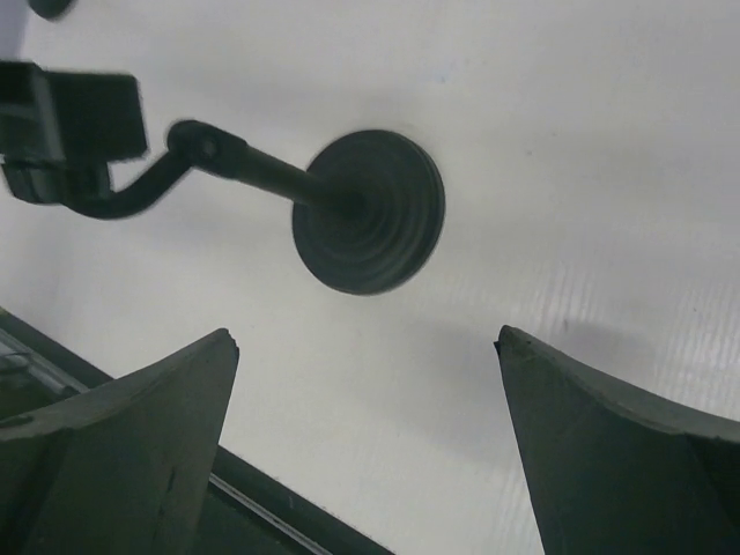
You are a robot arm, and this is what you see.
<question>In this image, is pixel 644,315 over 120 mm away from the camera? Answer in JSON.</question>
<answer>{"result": true}</answer>
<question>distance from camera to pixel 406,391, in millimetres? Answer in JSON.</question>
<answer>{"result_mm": 284}</answer>
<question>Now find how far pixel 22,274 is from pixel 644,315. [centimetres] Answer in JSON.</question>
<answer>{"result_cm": 64.0}</answer>
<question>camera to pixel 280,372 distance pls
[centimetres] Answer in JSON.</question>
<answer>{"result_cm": 33.5}</answer>
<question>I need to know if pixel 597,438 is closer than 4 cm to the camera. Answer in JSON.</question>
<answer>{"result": false}</answer>
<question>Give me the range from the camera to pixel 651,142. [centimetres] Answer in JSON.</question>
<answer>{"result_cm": 23.0}</answer>
